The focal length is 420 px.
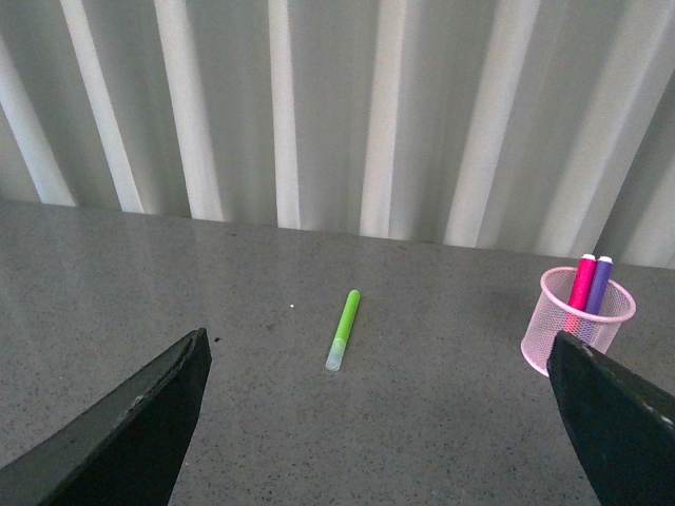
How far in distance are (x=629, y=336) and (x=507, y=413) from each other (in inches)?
9.07

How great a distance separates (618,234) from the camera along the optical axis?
684 mm

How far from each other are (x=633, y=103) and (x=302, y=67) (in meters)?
0.438

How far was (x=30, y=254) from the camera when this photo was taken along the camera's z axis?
2.063 ft

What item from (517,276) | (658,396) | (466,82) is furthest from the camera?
(517,276)

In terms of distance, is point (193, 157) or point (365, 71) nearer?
point (365, 71)

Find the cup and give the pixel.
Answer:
[586, 335]

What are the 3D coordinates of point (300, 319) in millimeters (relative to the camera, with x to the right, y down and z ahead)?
(-45, 76, 525)

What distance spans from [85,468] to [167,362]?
0.026 metres

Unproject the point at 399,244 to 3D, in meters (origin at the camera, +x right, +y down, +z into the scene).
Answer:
(0.105, -0.025, 0.703)

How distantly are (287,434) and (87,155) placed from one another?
64.1 centimetres

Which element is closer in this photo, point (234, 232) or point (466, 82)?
point (466, 82)

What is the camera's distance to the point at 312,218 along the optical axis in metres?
0.723

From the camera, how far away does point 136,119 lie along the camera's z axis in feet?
2.216

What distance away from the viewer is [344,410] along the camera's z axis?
0.411 m

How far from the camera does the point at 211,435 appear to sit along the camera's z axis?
1.249 ft

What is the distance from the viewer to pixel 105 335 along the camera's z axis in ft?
1.599

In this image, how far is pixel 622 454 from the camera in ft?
0.255
